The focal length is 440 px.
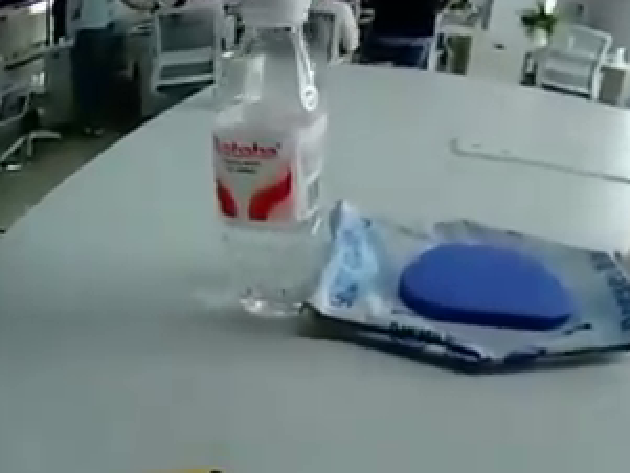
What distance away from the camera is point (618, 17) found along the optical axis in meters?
3.62

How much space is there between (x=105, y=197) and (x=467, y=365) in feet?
1.22

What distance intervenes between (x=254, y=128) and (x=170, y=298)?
0.438ft

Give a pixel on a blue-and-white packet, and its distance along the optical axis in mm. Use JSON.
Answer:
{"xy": [478, 287], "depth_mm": 253}

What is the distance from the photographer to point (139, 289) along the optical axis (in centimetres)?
28.5

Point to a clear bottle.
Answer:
[266, 151]

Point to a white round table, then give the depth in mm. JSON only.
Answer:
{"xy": [432, 461], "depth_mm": 169}

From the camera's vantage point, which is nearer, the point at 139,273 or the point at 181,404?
the point at 181,404

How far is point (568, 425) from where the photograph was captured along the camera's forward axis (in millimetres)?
175

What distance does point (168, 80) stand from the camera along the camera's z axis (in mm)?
2684

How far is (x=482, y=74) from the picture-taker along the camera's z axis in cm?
291.0

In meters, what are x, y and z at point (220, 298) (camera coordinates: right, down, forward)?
(-0.060, 0.037, 0.274)

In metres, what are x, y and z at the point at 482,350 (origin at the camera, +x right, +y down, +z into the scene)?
(0.088, 0.061, 0.217)

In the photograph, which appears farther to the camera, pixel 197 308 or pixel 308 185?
pixel 197 308

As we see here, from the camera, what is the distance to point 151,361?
0.23 metres

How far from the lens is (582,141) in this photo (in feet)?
1.92

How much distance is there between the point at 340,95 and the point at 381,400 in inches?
24.39

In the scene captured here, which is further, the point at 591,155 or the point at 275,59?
the point at 591,155

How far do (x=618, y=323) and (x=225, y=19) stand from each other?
298.0 centimetres

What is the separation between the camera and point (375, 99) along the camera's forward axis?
0.71 m
